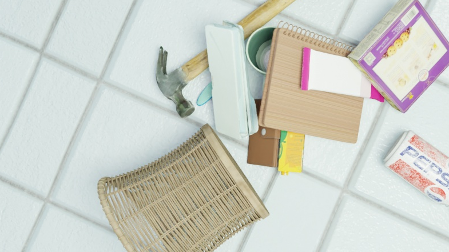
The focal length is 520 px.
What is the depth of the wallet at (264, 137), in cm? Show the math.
Endpoints: (260, 99), (254, 164)
Actual size ~ 11.7 cm
Apparent size = sqrt((260 - 254)**2 + (164 - 99)**2) = 65 px
Distance = focal length * actual size / apparent size = 520 * 11.7 / 65 = 93.6 cm
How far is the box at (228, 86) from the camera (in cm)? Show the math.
Endpoints: (222, 22), (239, 137)
Actual size ~ 19.9 cm
Apparent size = sqrt((239 - 222)**2 + (137 - 22)**2) = 116 px
Distance = focal length * actual size / apparent size = 520 * 19.9 / 116 = 89.2 cm
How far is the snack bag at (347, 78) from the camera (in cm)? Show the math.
Endpoints: (300, 85), (384, 98)
Actual size ~ 14.4 cm
Apparent size = sqrt((384 - 300)**2 + (98 - 85)**2) = 85 px
Distance = focal length * actual size / apparent size = 520 * 14.4 / 85 = 88.1 cm
